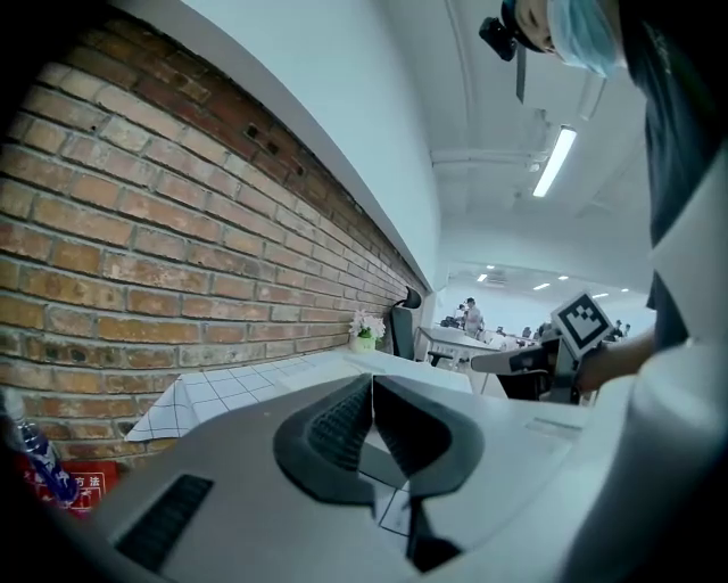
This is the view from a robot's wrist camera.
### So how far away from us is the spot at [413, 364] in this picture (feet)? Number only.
2.5

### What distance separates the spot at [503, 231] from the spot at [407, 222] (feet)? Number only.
9.4

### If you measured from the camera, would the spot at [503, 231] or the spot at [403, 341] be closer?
spot at [403, 341]

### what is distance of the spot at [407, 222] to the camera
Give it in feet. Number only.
3.7

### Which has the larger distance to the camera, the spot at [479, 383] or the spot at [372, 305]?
spot at [479, 383]

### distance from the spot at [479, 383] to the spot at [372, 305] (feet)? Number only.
9.3

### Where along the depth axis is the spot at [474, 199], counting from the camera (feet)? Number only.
8.5

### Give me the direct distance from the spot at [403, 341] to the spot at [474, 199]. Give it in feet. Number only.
9.7

